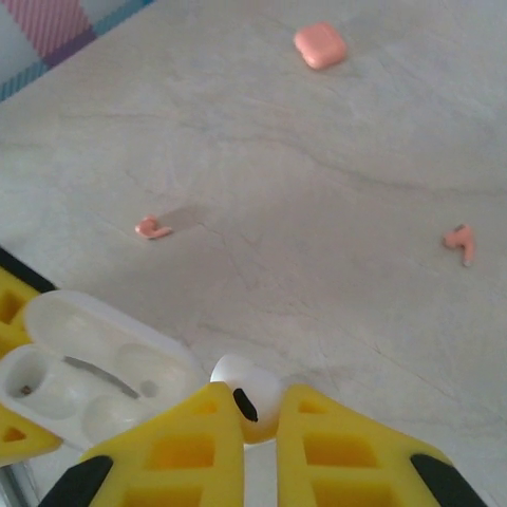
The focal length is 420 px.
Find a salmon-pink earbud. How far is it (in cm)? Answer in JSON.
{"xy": [461, 238], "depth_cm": 32.5}
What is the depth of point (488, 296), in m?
0.312
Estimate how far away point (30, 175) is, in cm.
45.4
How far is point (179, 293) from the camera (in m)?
0.357
